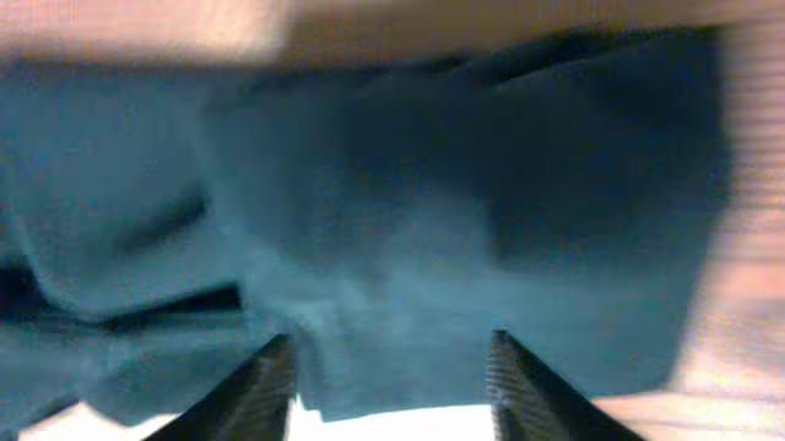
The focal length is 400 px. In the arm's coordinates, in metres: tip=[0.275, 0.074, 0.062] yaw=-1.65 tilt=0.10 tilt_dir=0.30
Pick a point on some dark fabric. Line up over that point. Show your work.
Dark fabric: at (426, 202)
Where the gripper would land: (394, 267)
Error right in the picture ≈ 0.011 m
Error up in the picture ≈ 0.024 m
Picture right, in the arm's axes = (cos(yaw), sin(yaw)) = (cos(-1.65), sin(-1.65)) = (-0.079, -0.997)
Picture up, in the arm's axes = (-sin(yaw), cos(yaw)) = (0.997, -0.079)
Move = error right · picture right + error up · picture up = 0.011 · (-0.079, -0.997) + 0.024 · (0.997, -0.079) = (0.023, -0.013) m
Target = tip + move = (0.275, 0.074) + (0.023, -0.013) = (0.298, 0.061) m
Length of the move = √(0.023² + (-0.013)²) = 0.026 m
Lined up already (within 0.02 m)? 0.026 ≥ 0.02, so no
